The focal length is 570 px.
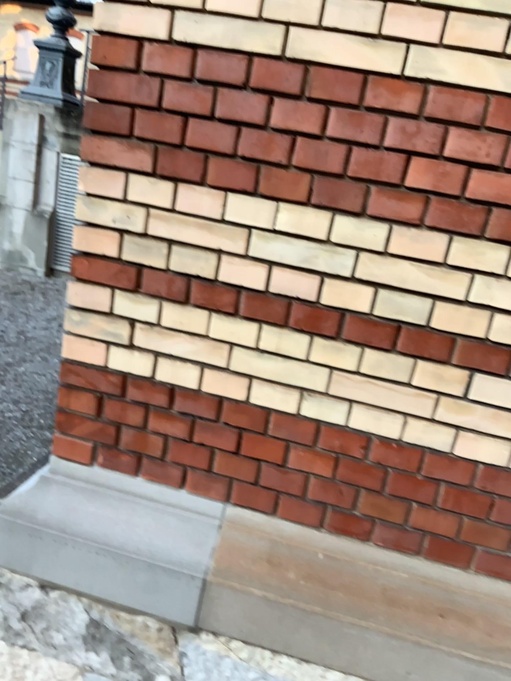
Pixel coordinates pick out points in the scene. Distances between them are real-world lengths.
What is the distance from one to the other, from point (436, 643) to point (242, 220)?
1.10m

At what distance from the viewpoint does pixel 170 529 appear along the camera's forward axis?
147 cm

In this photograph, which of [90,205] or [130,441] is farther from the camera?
[130,441]

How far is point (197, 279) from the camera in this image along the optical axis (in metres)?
1.36

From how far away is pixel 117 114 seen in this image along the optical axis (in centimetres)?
131

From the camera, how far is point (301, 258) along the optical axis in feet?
4.26

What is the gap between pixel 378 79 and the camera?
118 centimetres

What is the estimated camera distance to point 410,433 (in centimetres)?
135

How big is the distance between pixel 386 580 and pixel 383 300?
70 cm

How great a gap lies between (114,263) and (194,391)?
371 mm

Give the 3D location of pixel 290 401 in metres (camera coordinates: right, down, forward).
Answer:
(0.09, 0.17, 1.39)

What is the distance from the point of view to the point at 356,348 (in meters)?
1.32

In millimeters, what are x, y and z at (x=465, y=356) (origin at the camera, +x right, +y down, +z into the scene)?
(472, 52, 1276)

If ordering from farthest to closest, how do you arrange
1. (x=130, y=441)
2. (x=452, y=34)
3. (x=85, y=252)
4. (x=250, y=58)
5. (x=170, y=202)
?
(x=130, y=441) > (x=85, y=252) > (x=170, y=202) > (x=250, y=58) > (x=452, y=34)

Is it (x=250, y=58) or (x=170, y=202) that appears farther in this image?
(x=170, y=202)

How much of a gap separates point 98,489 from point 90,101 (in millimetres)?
985

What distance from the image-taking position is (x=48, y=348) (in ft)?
15.8

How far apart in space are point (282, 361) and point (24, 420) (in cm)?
278

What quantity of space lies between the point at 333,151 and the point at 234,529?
37.7 inches

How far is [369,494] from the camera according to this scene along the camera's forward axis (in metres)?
1.40

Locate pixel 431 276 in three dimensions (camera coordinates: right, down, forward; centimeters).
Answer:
(39, -12, 125)

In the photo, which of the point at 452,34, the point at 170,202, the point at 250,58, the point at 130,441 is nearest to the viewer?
the point at 452,34

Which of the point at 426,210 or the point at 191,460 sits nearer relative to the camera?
the point at 426,210
